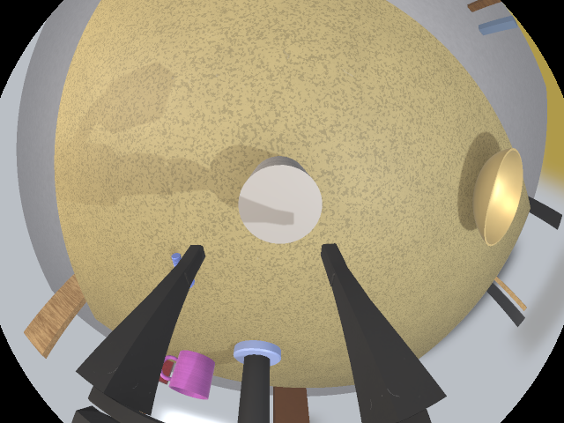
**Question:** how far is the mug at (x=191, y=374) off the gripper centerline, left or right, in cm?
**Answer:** 17.4 to the left

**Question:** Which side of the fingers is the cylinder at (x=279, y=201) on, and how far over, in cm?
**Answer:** 1.0 to the right

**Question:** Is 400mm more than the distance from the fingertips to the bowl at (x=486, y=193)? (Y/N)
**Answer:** Y

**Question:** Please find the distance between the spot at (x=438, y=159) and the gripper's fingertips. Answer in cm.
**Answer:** 22.5

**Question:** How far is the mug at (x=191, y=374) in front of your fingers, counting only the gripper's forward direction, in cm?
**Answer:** 3.0

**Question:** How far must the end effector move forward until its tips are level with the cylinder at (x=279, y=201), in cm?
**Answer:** 3.2

